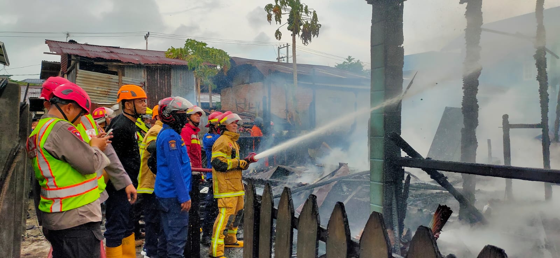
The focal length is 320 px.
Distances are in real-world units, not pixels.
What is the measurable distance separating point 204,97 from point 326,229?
103ft

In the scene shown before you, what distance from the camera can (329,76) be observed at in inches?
888

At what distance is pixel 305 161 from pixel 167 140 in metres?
10.1

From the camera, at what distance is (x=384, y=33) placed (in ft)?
11.6

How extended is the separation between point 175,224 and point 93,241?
3.27ft

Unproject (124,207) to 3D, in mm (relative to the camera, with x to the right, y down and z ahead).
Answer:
(-1866, 940, 3824)

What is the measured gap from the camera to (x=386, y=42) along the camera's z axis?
11.6 ft

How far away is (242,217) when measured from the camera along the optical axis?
518 centimetres

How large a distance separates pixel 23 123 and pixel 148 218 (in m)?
1.84

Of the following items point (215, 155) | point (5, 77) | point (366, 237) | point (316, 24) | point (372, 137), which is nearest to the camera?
point (366, 237)

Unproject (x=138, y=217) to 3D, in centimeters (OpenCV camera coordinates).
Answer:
(-238, 149, 535)

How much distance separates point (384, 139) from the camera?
3.56 metres

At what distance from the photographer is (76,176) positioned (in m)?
2.43

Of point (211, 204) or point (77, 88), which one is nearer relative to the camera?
point (77, 88)

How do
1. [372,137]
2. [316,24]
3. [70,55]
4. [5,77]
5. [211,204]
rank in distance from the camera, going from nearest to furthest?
[5,77], [372,137], [211,204], [70,55], [316,24]

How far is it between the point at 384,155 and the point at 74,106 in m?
3.02

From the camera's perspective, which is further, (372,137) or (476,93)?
(476,93)

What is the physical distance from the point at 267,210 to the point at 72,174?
4.94ft

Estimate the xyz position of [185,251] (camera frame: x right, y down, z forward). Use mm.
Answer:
(-1150, 1481, 3881)

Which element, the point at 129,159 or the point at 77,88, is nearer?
the point at 77,88

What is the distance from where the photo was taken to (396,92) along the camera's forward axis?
3.60m

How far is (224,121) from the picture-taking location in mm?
4535

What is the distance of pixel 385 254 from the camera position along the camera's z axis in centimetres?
172
